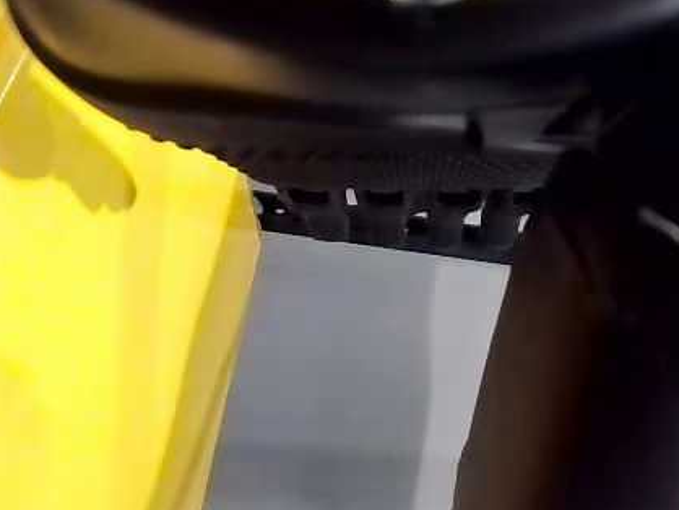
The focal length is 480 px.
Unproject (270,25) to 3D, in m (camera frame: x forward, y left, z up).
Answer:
(0.052, 0.006, 0.022)

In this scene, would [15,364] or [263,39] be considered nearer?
[263,39]

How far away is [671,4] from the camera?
46 millimetres

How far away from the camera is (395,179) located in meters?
0.075

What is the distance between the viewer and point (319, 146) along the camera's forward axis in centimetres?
6.7

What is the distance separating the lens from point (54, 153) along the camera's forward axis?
19.1 centimetres

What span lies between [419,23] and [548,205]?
0.082 ft

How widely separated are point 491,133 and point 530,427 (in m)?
0.035

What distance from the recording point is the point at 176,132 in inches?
2.59

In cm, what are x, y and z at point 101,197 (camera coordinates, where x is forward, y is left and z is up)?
(22.9, 10.0, 2.3)

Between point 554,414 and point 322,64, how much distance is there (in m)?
0.045

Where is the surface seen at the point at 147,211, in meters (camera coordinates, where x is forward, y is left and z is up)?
(0.282, 0.101, 0.021)

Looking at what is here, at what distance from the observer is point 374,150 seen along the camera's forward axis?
0.214 ft

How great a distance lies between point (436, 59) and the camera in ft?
0.166

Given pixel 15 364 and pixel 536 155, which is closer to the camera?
pixel 536 155

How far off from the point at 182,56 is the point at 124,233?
0.220 meters

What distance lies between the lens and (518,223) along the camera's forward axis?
98 millimetres

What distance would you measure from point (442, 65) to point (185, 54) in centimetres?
2.6

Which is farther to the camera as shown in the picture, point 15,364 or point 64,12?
point 15,364

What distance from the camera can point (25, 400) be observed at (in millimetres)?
185

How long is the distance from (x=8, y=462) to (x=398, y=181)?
0.591 ft
